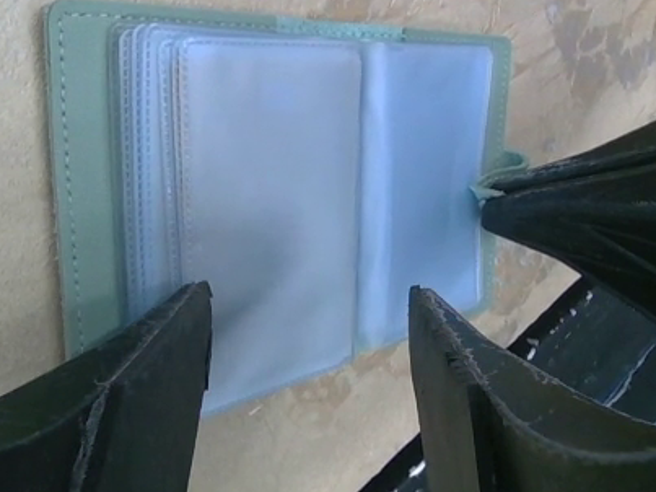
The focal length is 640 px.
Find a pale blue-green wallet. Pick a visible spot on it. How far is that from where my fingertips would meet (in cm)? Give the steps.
Where the fingertips would meet: at (307, 300), depth ≈ 14.8 cm
Pale blue-green wallet: at (287, 162), depth ≈ 17.2 cm
Forward = object depth - fingertip depth = 17.2 - 14.8 = 2.4 cm
Right of the fingertips ≈ -0.7 cm
Down from the fingertips ≈ -3.4 cm
Distance = √(forward² + right² + down²) = √(2.4² + (-0.7)² + (-3.4)²) = 4.2 cm
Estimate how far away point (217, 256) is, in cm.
16.4
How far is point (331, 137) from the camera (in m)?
0.181
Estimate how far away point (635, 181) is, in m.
0.172
